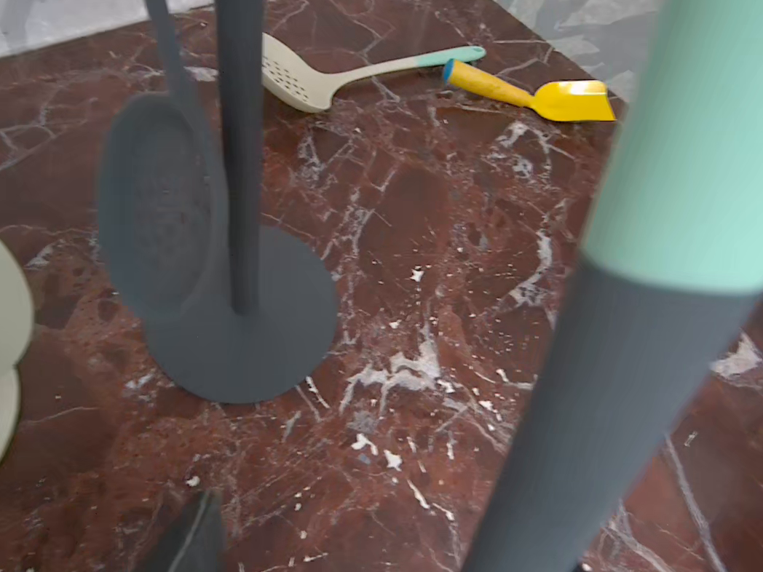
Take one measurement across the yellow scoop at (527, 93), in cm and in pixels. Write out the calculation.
True span ~ 19.6 cm
Opposite edges: (447, 82), (610, 106)
Span in pixels = sqrt((610 - 447)**2 + (106 - 82)**2) = 165 px
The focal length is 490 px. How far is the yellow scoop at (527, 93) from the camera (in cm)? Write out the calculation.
Depth = focal length * true span / span in pixels = 490 * 19.6 / 165 = 58.2 cm
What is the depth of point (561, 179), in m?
0.519
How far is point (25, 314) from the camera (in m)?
0.231
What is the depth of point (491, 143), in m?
0.529
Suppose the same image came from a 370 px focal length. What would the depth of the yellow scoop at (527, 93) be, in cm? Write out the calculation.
Depth = focal length * true span / span in pixels = 370 * 19.6 / 165 = 44.0 cm
